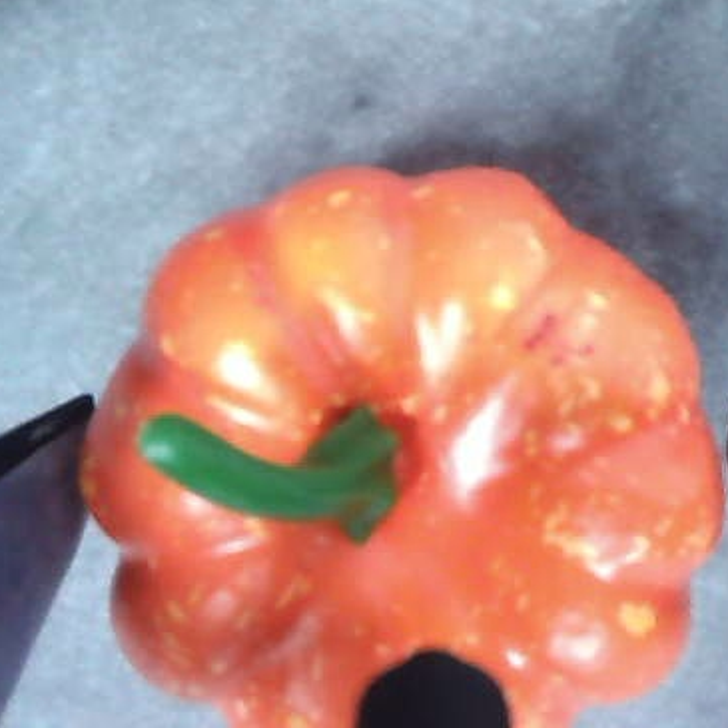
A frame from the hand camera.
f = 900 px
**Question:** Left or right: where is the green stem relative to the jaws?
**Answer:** Left, I think.

